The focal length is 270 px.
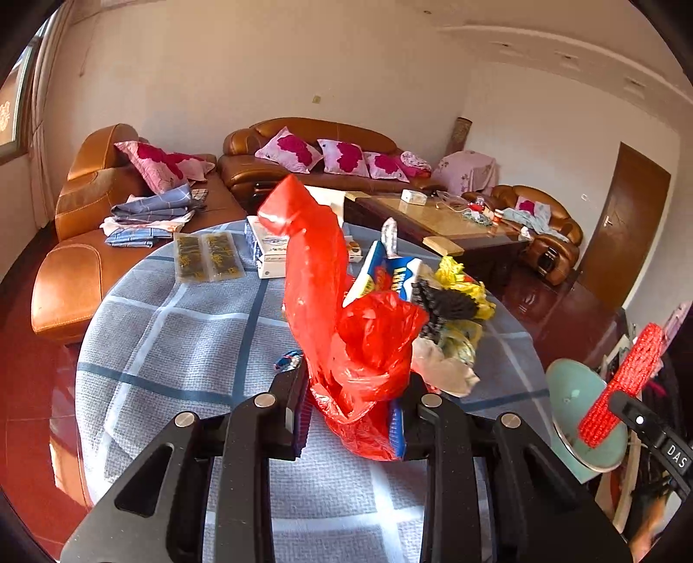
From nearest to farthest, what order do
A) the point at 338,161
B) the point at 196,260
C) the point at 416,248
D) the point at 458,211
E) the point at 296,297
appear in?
the point at 296,297
the point at 196,260
the point at 416,248
the point at 458,211
the point at 338,161

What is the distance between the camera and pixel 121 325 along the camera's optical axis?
0.686 ft

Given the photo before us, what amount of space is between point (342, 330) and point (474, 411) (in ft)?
0.716

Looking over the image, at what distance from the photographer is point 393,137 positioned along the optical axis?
3.113 m

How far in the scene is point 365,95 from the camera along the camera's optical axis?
8.540 ft

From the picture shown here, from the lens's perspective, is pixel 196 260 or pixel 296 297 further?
pixel 196 260

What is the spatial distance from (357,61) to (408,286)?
10.820 ft

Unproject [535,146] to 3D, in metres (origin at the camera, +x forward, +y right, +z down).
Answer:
(2.694, 2.672, -1.960)

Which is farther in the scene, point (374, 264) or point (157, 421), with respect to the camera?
point (374, 264)

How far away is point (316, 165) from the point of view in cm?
225.2

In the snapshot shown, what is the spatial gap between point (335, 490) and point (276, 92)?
293.5 centimetres

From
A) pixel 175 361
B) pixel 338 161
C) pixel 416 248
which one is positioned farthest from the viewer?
pixel 338 161

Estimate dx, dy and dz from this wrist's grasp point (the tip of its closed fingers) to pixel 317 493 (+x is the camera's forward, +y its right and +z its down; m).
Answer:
(0.010, -0.020, 0.107)

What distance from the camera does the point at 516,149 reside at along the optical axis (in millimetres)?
2955

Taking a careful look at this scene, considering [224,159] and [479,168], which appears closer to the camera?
[224,159]

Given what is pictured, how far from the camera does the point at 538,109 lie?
247.0 centimetres

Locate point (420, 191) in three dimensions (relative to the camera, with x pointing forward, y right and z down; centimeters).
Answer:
(248.7, 73.0, -93.2)

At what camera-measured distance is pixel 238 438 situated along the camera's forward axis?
57 mm

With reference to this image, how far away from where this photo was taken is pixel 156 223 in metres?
0.750

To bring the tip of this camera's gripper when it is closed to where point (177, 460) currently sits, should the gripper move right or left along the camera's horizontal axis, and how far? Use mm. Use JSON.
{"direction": "left", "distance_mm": 41}

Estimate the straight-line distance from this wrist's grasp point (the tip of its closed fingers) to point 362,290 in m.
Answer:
0.123

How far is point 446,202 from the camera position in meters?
1.788

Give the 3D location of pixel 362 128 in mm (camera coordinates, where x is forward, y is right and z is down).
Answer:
(2636, 175, -1748)

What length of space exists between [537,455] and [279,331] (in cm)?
26.1

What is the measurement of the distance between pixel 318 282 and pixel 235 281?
0.281 meters

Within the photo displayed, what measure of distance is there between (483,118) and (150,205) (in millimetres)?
4508

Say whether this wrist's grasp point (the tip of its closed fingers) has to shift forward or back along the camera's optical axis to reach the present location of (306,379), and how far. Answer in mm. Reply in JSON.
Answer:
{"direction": "back", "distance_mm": 39}
